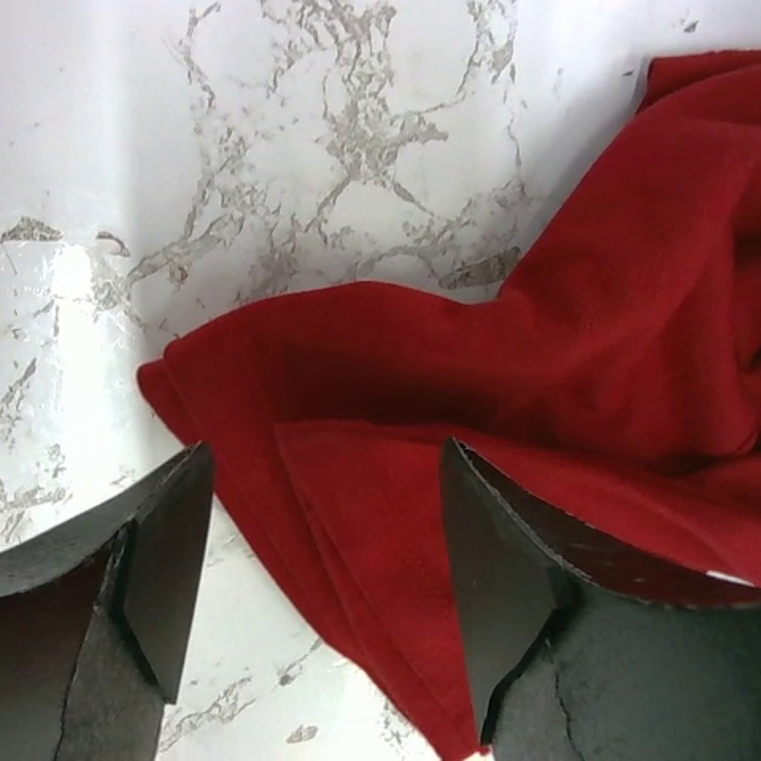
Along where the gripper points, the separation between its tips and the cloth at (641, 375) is 4.4 centimetres.
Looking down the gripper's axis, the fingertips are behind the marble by 6.0 centimetres.
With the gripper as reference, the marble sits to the left.
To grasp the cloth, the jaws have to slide right.
